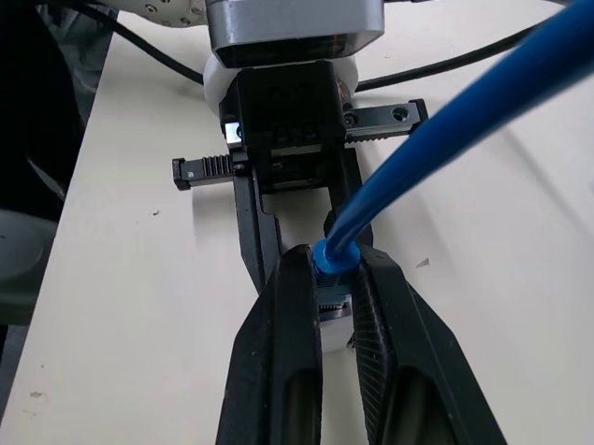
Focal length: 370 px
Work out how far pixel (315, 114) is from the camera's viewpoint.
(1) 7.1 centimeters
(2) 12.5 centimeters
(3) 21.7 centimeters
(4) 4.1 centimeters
(2)
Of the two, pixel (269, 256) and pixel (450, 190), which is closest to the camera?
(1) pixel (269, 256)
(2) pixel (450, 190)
(1)
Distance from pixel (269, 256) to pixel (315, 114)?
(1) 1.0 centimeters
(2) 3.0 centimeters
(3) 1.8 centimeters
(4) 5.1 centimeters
(4)
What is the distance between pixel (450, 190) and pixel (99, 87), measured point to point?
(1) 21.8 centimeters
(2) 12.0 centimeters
(1)
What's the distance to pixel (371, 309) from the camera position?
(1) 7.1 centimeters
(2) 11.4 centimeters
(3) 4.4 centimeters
(1)
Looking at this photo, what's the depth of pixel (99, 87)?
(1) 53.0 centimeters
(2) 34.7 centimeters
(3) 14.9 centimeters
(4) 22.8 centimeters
(4)
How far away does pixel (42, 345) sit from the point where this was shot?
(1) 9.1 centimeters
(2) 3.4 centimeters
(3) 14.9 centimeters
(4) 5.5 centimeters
(3)
